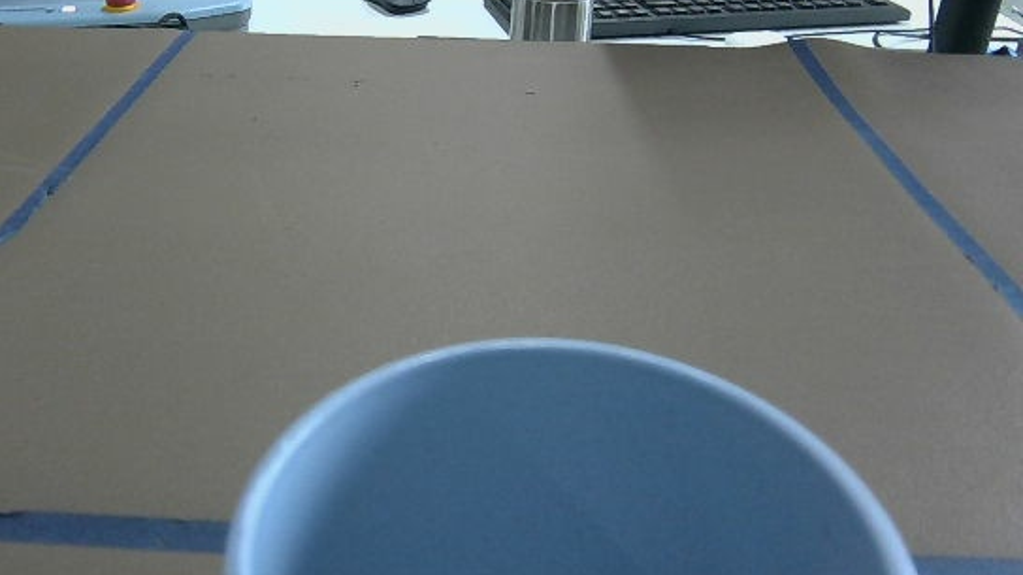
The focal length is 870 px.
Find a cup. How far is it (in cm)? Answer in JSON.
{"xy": [519, 487], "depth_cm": 15.9}
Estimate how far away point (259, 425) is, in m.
0.267
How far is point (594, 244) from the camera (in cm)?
36.2
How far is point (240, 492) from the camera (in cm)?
24.4
